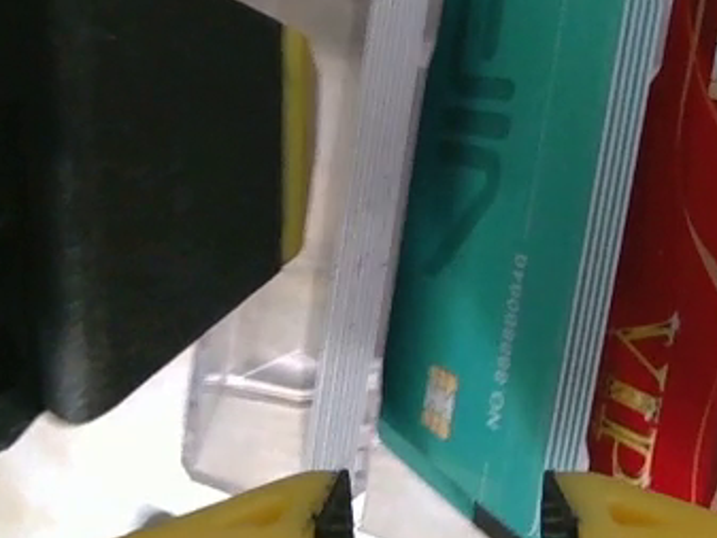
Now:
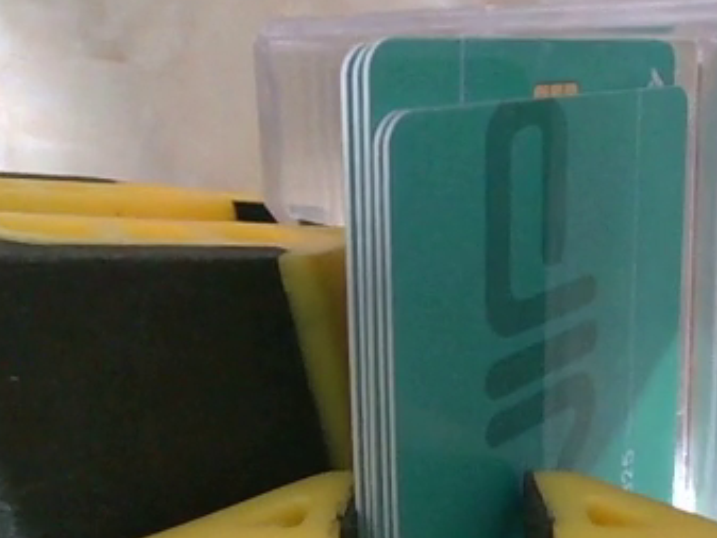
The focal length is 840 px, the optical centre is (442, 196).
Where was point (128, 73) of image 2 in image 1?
out of view
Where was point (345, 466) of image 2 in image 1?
moved
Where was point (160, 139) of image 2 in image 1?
hidden
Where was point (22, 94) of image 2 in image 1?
out of view
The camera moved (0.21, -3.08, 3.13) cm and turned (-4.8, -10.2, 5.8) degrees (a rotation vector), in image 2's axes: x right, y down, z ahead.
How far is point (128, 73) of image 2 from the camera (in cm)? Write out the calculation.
Match in image 1: out of view, so can't triangulate
Depth by eye ~ 17.2 cm
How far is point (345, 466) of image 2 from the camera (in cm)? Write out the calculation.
Match in image 1: it moved, so can't triangulate
Depth by eye ~ 9.3 cm
